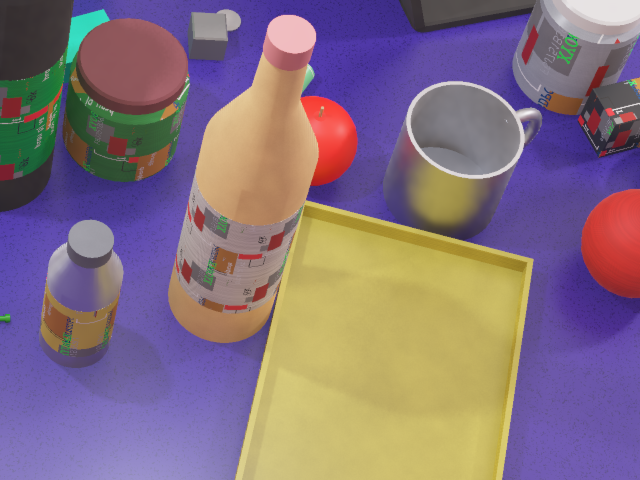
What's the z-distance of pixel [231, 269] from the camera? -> 1.39 m
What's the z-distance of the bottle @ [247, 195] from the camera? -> 1.32 m
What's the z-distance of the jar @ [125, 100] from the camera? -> 1.45 m
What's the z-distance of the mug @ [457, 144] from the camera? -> 1.59 m
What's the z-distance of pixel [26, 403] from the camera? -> 1.41 m
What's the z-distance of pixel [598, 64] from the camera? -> 1.59 m
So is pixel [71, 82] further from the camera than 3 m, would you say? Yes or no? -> No
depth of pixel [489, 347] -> 1.50 m
